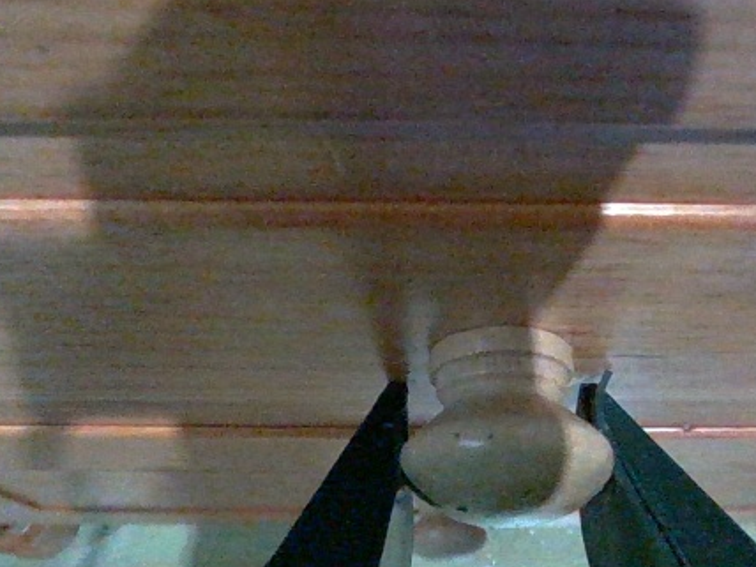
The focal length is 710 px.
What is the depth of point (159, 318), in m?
0.08
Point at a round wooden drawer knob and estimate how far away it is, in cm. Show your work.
Location: (504, 446)
Opposite edges: (503, 325), (508, 516)
Size in the image = sqrt((508 - 503)**2 + (516 - 325)**2) = 191 px
Actual size ~ 2.1 cm
Depth = focal length * actual size / size in the image = 710 * 2.1 / 191 = 7.8 cm
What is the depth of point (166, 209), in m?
0.06
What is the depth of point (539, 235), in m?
0.07
